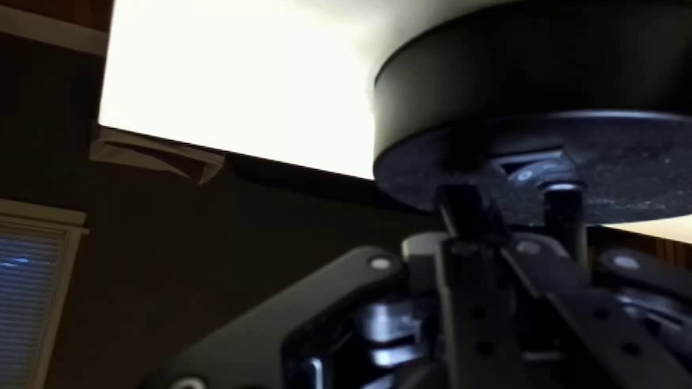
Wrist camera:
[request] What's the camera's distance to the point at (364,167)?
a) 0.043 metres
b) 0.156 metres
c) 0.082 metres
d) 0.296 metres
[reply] d
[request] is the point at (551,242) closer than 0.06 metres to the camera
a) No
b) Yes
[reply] a
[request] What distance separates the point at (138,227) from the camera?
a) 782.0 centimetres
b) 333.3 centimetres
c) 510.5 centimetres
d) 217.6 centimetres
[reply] d
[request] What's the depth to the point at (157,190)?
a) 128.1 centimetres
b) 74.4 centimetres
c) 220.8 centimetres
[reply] c
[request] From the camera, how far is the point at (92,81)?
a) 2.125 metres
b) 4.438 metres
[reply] a
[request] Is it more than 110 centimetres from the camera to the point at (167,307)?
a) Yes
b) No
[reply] a
